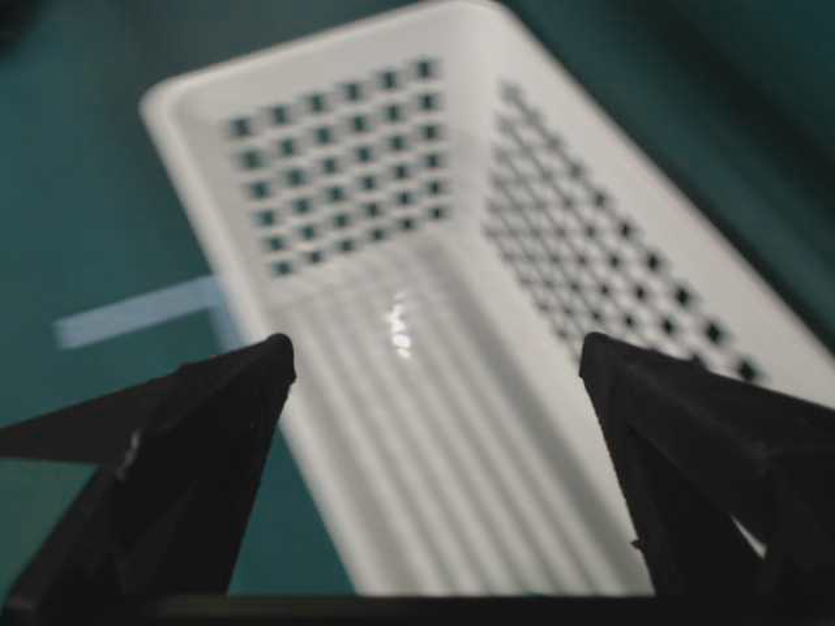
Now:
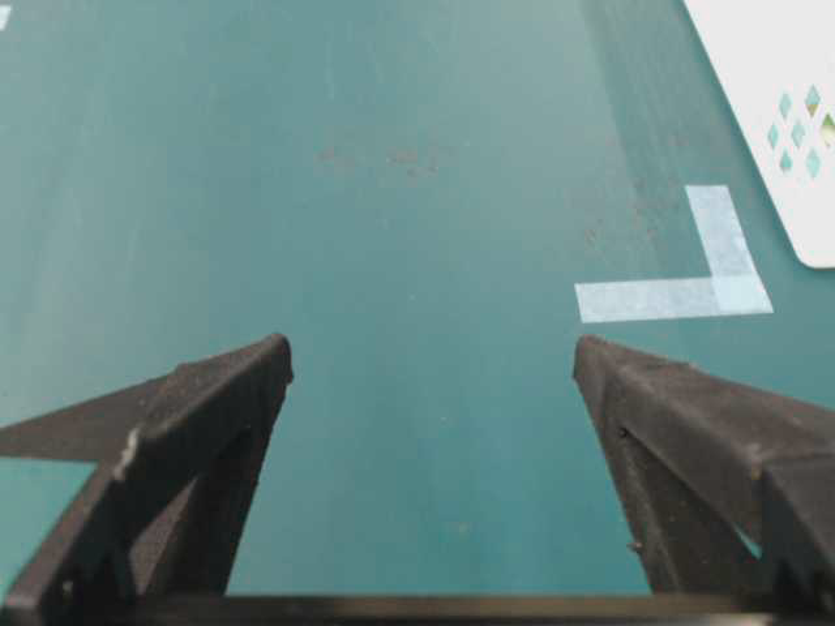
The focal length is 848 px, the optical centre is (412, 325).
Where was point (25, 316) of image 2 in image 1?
out of view
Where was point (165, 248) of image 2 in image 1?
out of view
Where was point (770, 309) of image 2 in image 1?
out of view
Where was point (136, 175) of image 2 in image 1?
out of view
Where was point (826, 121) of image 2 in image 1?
out of view
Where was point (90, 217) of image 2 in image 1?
out of view
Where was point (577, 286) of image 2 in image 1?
out of view
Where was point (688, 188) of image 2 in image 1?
out of view
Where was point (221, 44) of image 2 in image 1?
out of view
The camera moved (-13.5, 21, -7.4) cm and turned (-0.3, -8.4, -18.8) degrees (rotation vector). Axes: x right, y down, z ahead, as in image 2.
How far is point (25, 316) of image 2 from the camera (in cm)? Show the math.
Match in image 1: out of view, so can't triangulate
Depth by eye: about 29.8 cm
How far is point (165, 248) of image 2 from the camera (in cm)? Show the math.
Match in image 1: out of view, so can't triangulate
Depth by eye: about 31.9 cm
